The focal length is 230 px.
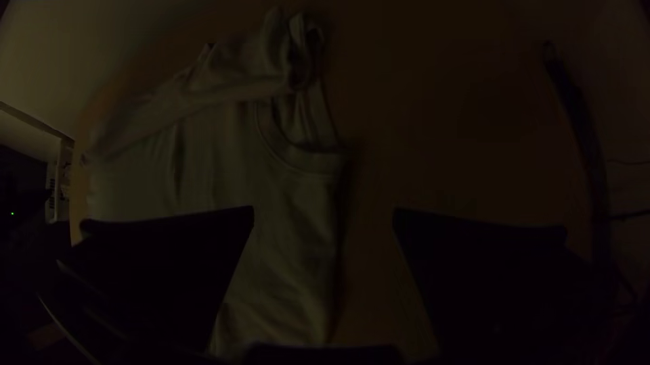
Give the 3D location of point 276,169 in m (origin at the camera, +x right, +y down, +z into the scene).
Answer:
(-0.049, 0.016, 0.241)

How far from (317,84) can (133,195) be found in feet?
1.161

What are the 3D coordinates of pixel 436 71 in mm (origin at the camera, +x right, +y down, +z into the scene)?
(130, -95, 234)

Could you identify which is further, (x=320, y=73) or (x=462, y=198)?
(x=320, y=73)

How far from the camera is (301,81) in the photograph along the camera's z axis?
0.815 ft

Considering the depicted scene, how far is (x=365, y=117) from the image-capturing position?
23.9cm

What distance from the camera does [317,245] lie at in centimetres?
21.3

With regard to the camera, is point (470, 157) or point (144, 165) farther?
point (144, 165)

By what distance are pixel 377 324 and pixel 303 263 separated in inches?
3.92

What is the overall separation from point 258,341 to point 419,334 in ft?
0.585

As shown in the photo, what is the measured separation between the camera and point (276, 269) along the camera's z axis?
0.217m

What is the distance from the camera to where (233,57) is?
0.942 feet

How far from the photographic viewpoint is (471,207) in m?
0.191

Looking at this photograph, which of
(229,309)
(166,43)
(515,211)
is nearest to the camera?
(515,211)

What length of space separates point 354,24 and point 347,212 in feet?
0.779

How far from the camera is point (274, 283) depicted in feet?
0.701

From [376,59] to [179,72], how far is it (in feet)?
1.079

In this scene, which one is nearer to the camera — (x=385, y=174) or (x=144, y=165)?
(x=385, y=174)

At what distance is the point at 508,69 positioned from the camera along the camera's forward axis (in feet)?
0.698

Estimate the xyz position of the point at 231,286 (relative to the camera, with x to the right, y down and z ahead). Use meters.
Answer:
(-0.107, 0.153, 0.221)

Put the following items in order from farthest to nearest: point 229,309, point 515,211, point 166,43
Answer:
point 166,43
point 229,309
point 515,211

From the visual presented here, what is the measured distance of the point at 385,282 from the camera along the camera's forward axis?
0.192m

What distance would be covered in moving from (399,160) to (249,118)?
6.88 inches
